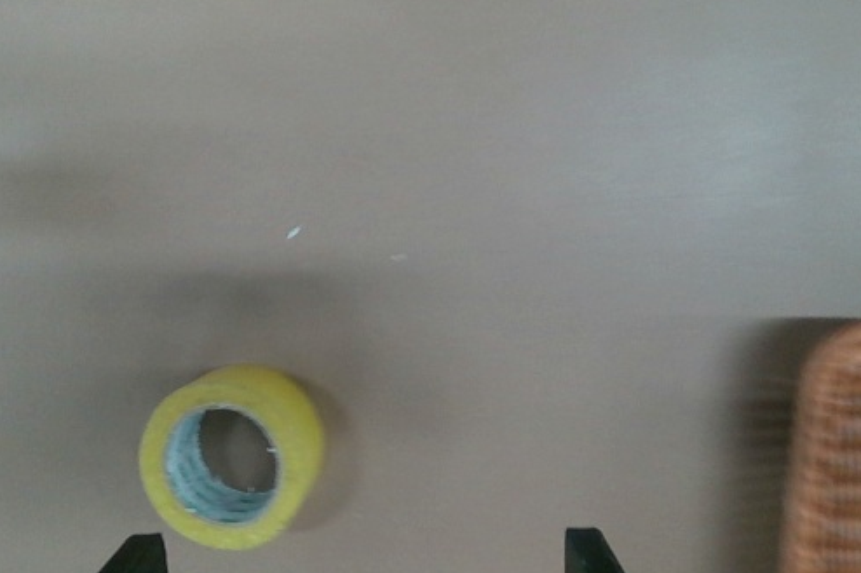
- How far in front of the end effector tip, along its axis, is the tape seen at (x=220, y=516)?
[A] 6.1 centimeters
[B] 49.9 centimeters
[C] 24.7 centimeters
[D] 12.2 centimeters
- [C] 24.7 centimeters
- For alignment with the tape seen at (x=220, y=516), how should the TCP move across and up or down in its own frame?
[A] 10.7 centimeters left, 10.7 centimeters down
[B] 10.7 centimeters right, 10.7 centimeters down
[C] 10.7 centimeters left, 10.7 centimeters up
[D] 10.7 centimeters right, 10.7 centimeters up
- [A] 10.7 centimeters left, 10.7 centimeters down
